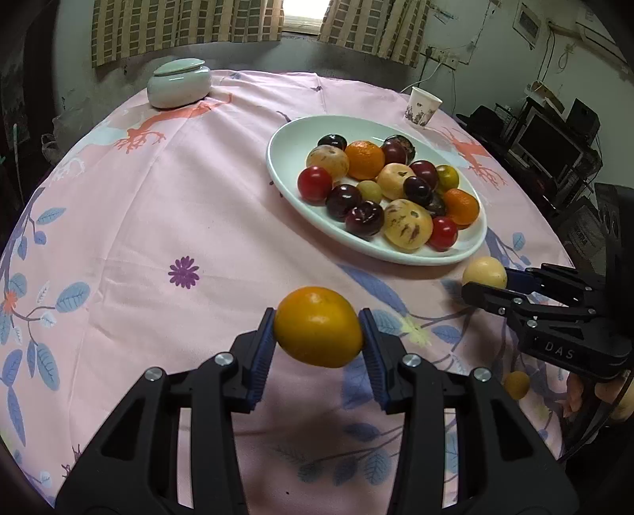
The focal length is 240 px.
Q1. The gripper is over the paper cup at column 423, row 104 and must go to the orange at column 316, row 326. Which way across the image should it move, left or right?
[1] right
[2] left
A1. [2]

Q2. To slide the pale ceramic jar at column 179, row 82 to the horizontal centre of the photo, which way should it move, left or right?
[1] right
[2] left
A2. [1]

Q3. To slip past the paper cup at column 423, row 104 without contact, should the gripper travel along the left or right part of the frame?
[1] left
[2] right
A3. [1]

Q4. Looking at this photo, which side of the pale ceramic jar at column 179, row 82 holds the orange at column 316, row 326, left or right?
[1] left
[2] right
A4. [2]

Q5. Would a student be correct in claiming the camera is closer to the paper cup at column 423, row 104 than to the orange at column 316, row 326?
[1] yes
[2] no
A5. [2]

